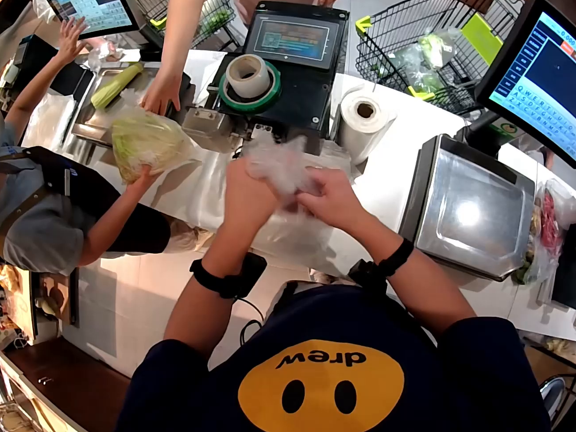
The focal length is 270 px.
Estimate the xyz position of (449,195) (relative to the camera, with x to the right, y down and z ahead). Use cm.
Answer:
(39.1, -4.9, 57.8)

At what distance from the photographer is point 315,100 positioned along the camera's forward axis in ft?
1.239

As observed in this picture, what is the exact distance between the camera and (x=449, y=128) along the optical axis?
723 millimetres

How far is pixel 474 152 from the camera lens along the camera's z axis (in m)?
0.655

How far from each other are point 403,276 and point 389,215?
395 mm

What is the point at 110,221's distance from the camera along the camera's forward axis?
632 millimetres

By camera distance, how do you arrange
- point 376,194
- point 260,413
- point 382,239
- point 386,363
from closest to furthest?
1. point 260,413
2. point 386,363
3. point 382,239
4. point 376,194

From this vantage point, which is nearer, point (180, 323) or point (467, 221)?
point (180, 323)

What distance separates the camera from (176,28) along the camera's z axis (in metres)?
0.499

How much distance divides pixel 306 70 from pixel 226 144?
0.172 meters

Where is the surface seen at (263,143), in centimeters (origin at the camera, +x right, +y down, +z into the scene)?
(-3.0, -8.8, 32.3)

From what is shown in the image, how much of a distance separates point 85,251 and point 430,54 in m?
1.628

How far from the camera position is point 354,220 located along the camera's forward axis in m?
0.405

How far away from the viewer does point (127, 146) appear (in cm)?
56.8

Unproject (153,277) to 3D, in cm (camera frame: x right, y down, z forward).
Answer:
(-87.3, 40.0, 159.6)

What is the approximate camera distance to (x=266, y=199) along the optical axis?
331 mm

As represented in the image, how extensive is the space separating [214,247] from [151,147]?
1.307 feet

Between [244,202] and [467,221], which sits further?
[467,221]

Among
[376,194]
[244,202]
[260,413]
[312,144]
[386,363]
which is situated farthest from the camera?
[376,194]

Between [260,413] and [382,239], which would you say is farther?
[382,239]

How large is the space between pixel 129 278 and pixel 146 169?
4.273 ft

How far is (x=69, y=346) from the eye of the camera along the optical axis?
59.90 inches

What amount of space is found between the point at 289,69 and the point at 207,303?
36.5 centimetres
